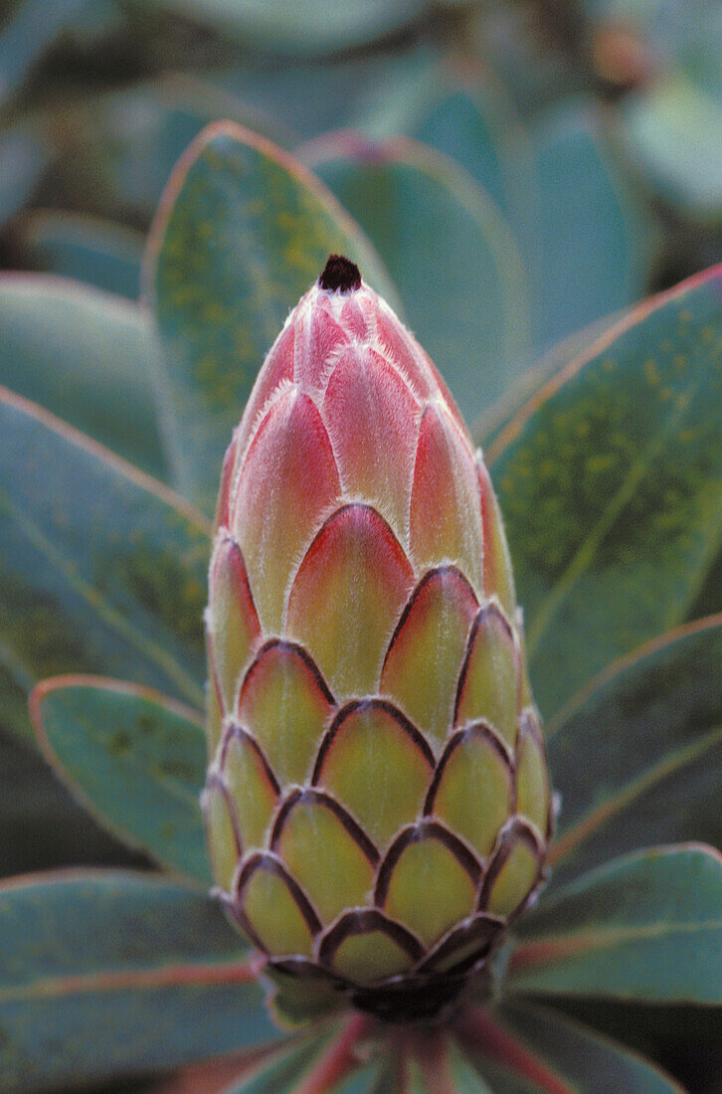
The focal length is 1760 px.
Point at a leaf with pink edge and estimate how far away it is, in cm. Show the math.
Pixel: (439, 256)
Endpoints: (351, 133), (509, 379)
Size in pixels = √((509 − 351)² + (379 − 133)²) = 292 px
Physical size ≈ 5.2 cm
Distance from the camera = focal length × physical size / size in pixels = 1760 × 5.2 / 292 = 31.3 cm
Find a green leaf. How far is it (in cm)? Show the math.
Pixel: (232, 283)
Endpoints: (183, 490), (269, 142)
Size in pixels = √((269 − 183)² + (490 − 142)²) = 358 px
Physical size ≈ 5.5 cm
Distance from the camera = focal length × physical size / size in pixels = 1760 × 5.5 / 358 = 27.0 cm
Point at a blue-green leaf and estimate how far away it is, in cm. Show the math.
Pixel: (129, 764)
Endpoints: (57, 678), (210, 882)
Size in pixels = √((210 − 57)² + (882 − 678)²) = 255 px
Physical size ≈ 3.7 cm
Distance from the camera = focal length × physical size / size in pixels = 1760 × 3.7 / 255 = 25.5 cm
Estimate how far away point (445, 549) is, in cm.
20.1
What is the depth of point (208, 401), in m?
0.275
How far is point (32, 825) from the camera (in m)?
0.294
